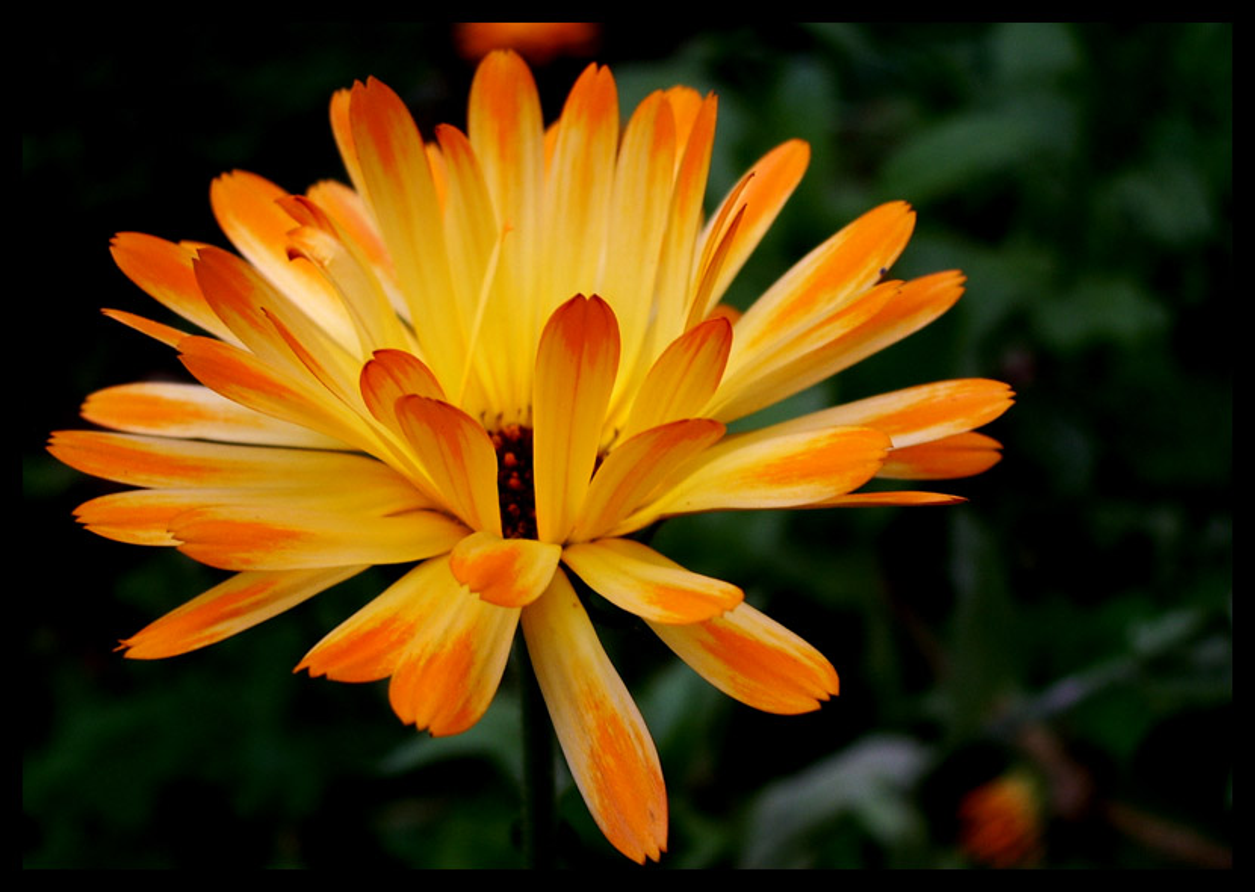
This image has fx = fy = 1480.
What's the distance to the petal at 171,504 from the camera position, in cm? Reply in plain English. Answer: 9.8 centimetres from the camera.
